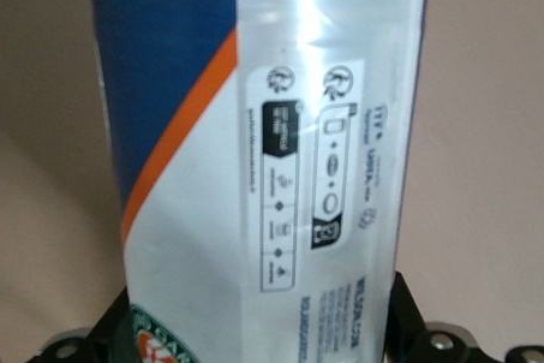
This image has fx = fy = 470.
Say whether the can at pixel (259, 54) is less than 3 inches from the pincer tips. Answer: no
